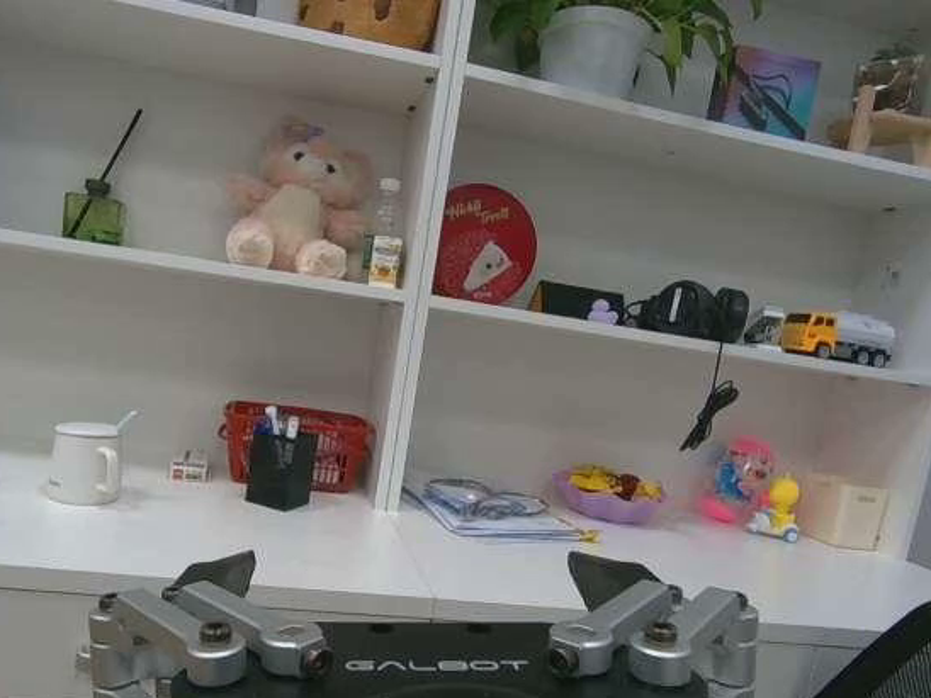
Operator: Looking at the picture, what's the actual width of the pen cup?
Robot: 0.091 m
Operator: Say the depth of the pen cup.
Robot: 0.978 m
